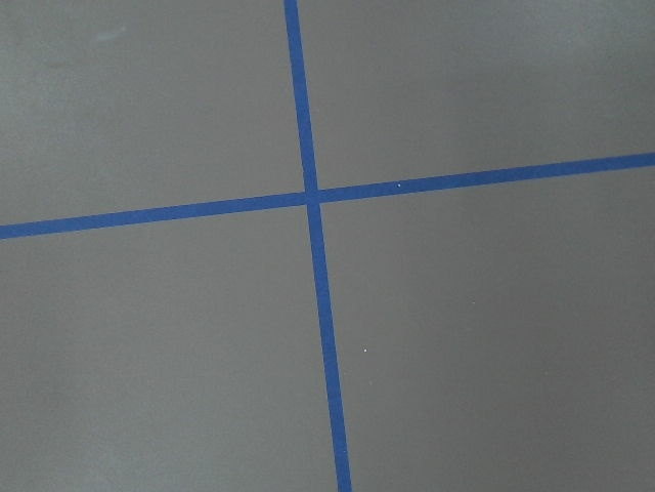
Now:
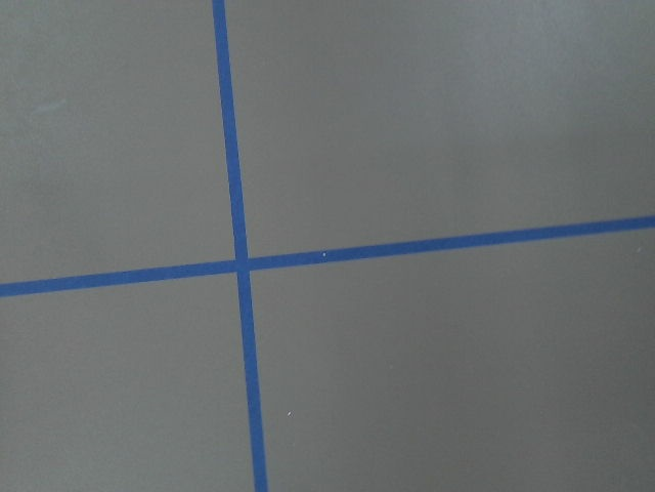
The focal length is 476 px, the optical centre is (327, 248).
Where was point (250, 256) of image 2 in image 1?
[320, 188]
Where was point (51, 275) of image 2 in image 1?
[117, 209]
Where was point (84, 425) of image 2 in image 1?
[155, 362]
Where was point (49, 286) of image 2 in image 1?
[116, 221]
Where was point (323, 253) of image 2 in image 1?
[398, 184]
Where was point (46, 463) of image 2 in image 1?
[119, 399]
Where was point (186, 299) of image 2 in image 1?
[255, 233]
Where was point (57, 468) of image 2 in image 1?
[130, 405]
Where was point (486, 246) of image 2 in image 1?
[574, 173]
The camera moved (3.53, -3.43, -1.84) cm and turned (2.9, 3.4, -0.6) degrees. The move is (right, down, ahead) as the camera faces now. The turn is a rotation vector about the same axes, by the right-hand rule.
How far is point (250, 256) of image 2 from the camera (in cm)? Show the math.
Same point in image 1: (320, 188)
Lens distortion: small
Without the rotation = (320, 188) rotated by (-2.9, -3.4, 0.6) degrees = (292, 212)
Disparity in y = 212 − 256 = -44 px
Pixels from centre = 212 − 248 = -36 px
Depth = (focal length × move down − pixels from centre × move ahead) / disparity = (476 × (-3.43) − (-36) × (-1.84)) / (-44) = (-1632.68 − 66.24) / (-44) = -1698.92 / (-44) = 38.6 cm
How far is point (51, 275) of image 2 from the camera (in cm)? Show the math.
Same point in image 1: (117, 209)
Lens distortion: small
Without the rotation = (117, 209) rotated by (-2.9, -3.4, 0.6) degrees = (83, 230)
Disparity in y = 230 − 275 = -45 px
Pixels from centre = 230 − 248 = -18 px
Depth = (focal length × move down − pixels from centre × move ahead) / disparity = (476 × (-3.43) − (-18) × (-1.84)) / (-45) = (-1632.68 − 33.12) / (-45) = -1665.8 / (-45) = 37.0 cm
